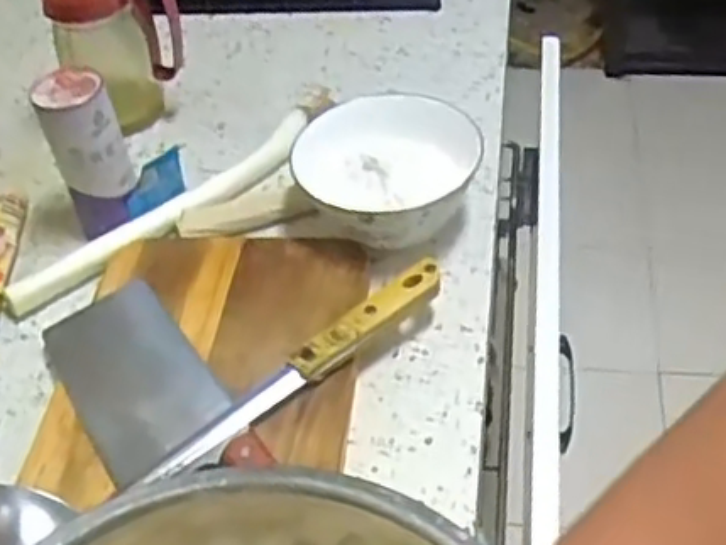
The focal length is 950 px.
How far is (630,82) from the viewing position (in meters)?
2.422

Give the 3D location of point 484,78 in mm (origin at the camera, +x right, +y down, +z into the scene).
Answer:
(116, -184, 908)

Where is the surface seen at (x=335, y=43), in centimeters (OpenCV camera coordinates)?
(-2.7, -23.0, 95.9)

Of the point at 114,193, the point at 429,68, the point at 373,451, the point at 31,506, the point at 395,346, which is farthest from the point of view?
the point at 429,68

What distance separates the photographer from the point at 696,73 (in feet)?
8.043

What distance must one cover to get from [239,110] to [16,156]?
8.20 inches

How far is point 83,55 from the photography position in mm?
886

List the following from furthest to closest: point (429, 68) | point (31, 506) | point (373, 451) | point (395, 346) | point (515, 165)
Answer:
point (515, 165)
point (429, 68)
point (395, 346)
point (373, 451)
point (31, 506)

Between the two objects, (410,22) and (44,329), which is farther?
(410,22)

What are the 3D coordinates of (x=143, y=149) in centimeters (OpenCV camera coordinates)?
(-20.1, -11.2, 86.9)

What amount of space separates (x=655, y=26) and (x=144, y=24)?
1.839 meters

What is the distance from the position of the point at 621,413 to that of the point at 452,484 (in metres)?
1.195

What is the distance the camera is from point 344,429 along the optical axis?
0.618 m

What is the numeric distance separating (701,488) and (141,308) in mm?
493

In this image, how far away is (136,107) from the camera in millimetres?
914

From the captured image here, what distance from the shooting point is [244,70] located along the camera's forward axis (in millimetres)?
942

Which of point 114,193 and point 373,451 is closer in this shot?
point 373,451

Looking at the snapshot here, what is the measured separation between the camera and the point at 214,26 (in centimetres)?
101.3

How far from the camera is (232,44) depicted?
98.8 cm

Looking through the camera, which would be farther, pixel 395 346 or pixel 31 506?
pixel 395 346

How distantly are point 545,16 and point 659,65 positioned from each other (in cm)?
32.1

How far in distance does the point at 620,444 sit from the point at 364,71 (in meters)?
1.022

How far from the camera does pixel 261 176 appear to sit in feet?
2.611
